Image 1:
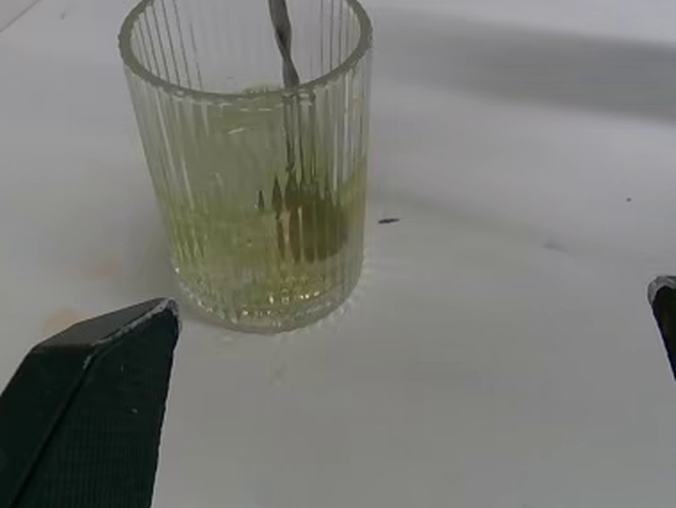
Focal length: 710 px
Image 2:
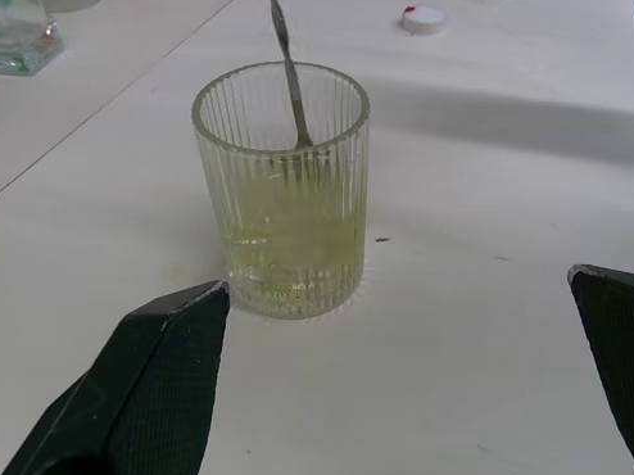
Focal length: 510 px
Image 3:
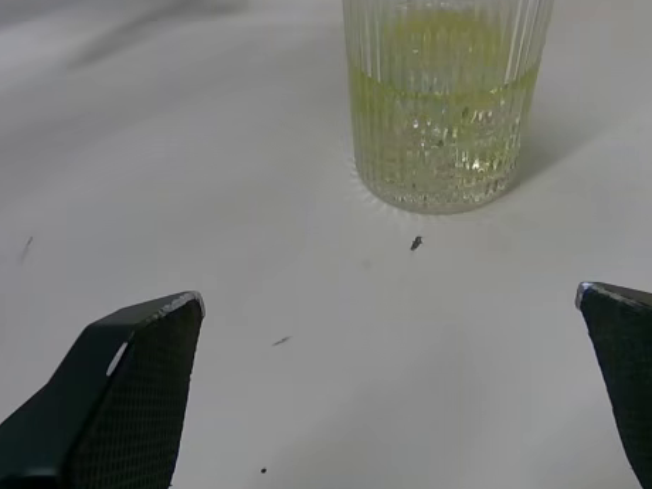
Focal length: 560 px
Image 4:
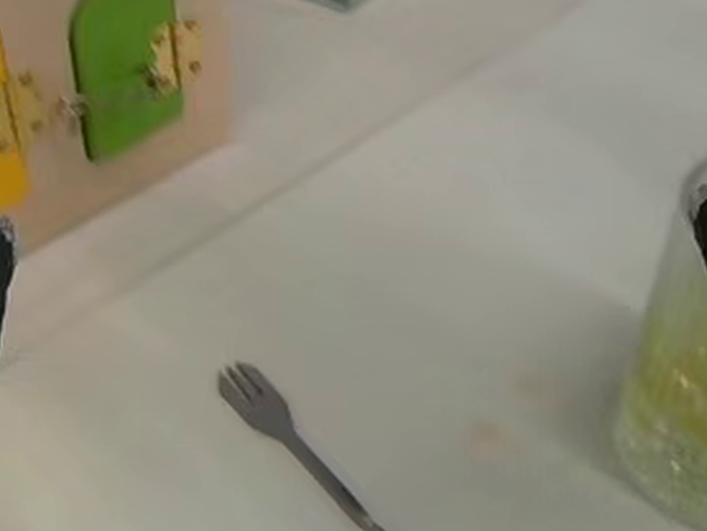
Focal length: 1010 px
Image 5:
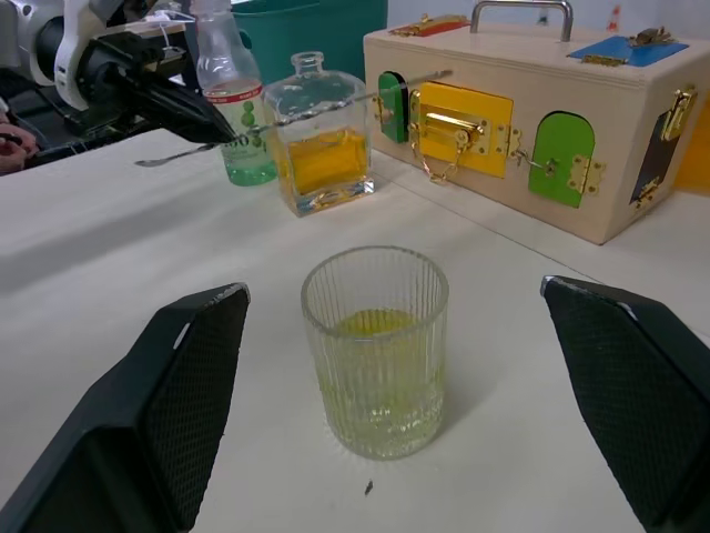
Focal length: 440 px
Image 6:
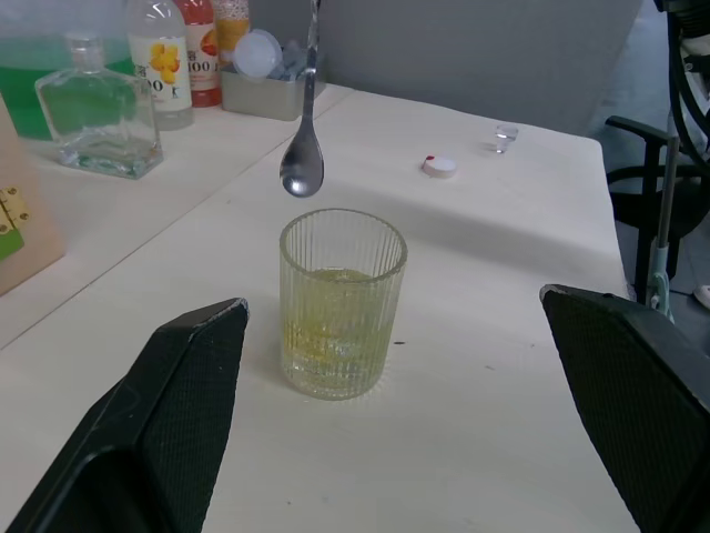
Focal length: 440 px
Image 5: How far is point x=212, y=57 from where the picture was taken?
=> Roughly 17.6 inches
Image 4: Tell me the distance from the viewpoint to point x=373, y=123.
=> Roughly 18.2 inches
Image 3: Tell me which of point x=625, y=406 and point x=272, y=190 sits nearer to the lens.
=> Point x=625, y=406
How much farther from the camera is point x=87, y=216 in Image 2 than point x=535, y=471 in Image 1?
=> 3.7 inches
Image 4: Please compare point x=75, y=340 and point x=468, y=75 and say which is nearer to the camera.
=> Point x=75, y=340
